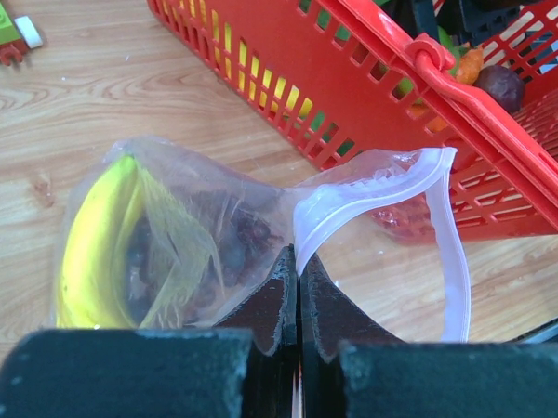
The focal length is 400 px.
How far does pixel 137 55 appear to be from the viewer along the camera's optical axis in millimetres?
426

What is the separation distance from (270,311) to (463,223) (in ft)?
0.84

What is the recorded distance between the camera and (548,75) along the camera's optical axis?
430 mm

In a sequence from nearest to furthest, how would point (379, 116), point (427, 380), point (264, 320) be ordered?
point (427, 380), point (264, 320), point (379, 116)

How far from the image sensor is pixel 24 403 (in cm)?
3.1

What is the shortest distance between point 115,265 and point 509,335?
1.348 feet

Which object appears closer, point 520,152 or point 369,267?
point 520,152

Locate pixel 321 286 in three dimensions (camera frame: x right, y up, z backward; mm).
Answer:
(11, -20, -104)

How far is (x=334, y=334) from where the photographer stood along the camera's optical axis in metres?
0.07

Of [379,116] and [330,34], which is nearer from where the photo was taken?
[330,34]

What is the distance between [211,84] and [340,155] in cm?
16.9

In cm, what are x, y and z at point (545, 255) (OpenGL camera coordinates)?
(32.2, -5.7, -46.3)

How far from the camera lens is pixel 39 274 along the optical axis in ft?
1.17

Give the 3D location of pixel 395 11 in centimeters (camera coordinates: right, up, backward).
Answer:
(9.9, 16.7, -33.3)

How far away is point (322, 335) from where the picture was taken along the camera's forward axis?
0.07 meters

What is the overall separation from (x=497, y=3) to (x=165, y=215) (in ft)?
1.04

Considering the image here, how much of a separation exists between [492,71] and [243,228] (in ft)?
1.14

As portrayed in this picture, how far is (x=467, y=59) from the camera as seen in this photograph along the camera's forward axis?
0.45 m

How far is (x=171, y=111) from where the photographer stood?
0.42 metres

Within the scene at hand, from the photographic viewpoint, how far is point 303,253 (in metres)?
0.12

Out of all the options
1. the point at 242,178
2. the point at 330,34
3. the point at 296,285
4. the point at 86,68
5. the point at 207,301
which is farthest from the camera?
the point at 86,68

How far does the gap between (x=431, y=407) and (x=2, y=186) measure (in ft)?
1.40

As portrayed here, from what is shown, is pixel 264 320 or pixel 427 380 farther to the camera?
pixel 264 320
